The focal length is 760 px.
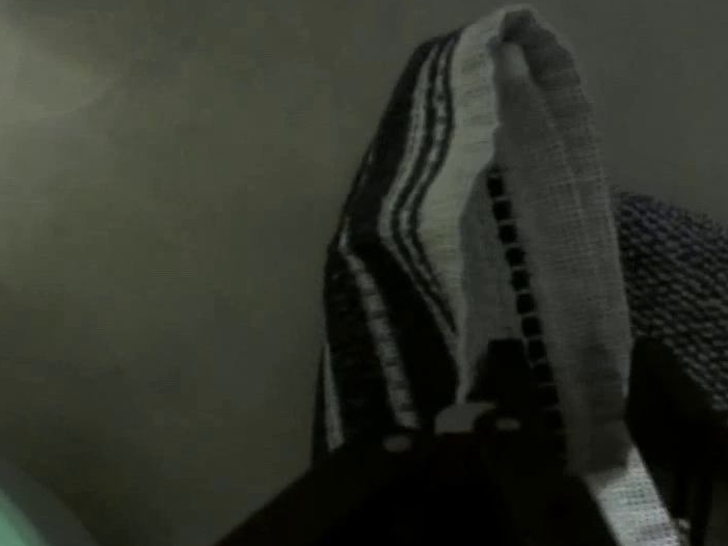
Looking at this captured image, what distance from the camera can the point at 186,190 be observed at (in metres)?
0.23

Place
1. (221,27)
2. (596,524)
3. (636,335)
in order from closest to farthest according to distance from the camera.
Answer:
1. (596,524)
2. (636,335)
3. (221,27)

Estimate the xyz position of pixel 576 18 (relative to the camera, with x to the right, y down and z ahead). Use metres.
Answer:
(0.067, -0.080, 0.236)

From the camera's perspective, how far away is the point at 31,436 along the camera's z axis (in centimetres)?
22.5

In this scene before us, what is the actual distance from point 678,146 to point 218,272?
0.14 metres

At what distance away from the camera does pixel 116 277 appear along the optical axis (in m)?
0.23

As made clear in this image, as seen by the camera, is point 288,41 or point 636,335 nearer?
point 636,335

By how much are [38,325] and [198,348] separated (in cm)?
4.7

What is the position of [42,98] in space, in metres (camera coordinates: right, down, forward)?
(-0.096, -0.052, 0.244)

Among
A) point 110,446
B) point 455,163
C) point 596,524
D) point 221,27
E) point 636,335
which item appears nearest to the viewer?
point 596,524

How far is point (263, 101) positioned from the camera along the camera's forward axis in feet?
0.78

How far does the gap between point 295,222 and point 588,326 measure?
0.316 feet

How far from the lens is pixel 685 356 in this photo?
0.653 ft

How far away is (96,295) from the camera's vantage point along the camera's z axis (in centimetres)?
23.1

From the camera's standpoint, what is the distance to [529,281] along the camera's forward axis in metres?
0.17

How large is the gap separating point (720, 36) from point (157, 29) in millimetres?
174

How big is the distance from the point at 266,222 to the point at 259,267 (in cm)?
1.4

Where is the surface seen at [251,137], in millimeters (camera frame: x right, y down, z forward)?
(-33, -41, 236)

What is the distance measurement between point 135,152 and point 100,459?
0.297ft

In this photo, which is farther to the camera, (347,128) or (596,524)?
(347,128)

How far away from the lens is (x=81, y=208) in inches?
9.31

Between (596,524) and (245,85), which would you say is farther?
(245,85)

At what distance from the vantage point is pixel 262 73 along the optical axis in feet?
0.79
